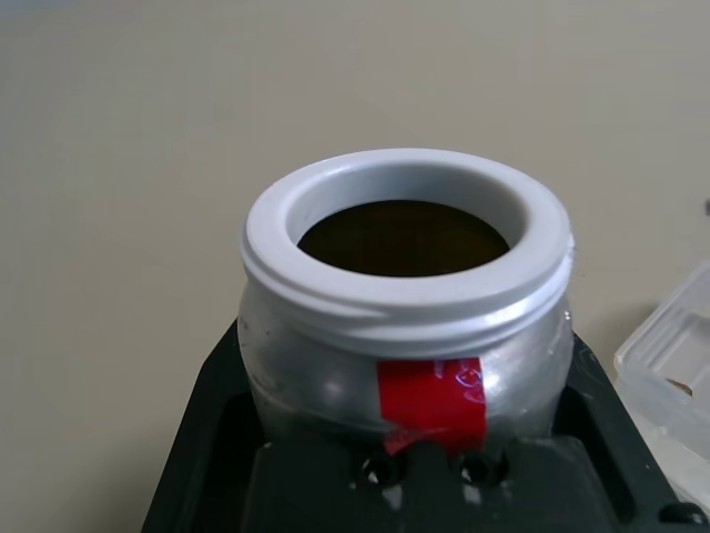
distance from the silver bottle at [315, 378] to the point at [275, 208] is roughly 3 cm
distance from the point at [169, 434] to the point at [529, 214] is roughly 16 cm
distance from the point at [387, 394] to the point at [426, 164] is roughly 5 cm
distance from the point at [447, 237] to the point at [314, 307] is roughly 5 cm
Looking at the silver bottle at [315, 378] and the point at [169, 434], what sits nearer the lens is the silver bottle at [315, 378].
